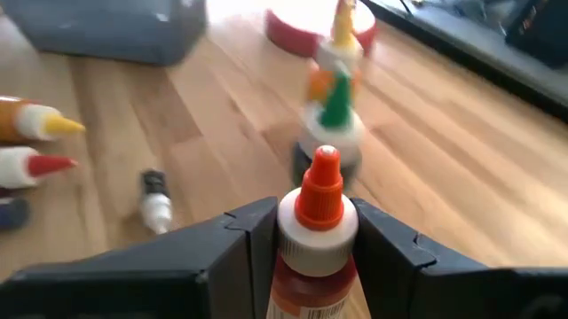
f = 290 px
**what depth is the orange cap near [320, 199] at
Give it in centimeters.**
8.2 cm.

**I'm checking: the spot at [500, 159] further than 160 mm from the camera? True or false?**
true

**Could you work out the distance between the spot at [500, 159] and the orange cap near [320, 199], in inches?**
Around 9.8 in, point to point.

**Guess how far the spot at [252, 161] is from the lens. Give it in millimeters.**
Somewhere near 236 mm.

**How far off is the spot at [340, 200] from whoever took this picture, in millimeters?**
Approximately 85 mm.

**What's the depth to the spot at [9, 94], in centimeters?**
The spot at [9, 94] sits about 27.4 cm away.

